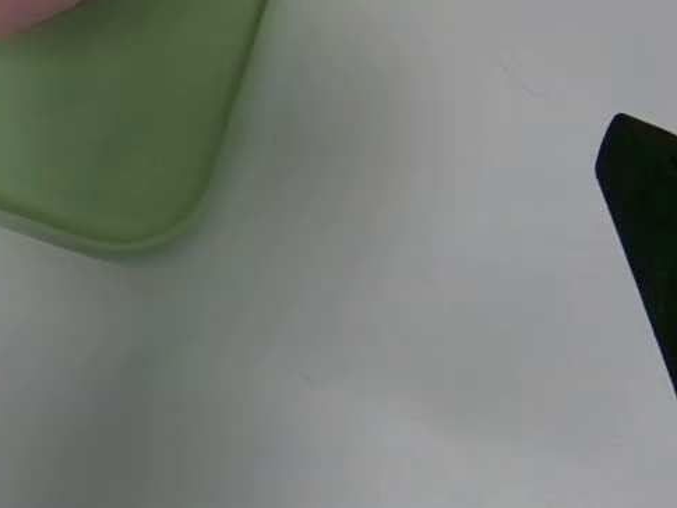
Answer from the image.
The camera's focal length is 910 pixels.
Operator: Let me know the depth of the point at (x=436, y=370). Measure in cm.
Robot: 30.7 cm
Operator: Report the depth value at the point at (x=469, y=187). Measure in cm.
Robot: 31.2 cm
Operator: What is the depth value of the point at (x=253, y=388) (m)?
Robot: 0.304 m
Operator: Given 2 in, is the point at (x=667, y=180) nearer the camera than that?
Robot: no
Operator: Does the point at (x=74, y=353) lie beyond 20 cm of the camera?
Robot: yes
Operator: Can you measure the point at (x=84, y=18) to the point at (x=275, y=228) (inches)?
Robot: 4.0 in
